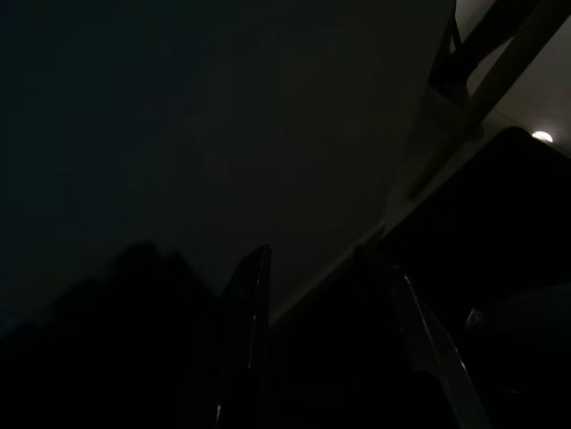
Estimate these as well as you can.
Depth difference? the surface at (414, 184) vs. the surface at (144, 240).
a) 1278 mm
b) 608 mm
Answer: b
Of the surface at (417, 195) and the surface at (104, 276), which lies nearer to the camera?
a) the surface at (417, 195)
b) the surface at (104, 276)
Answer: b
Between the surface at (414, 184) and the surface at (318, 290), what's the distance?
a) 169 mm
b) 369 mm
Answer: b
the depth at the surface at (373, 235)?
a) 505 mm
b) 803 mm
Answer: b
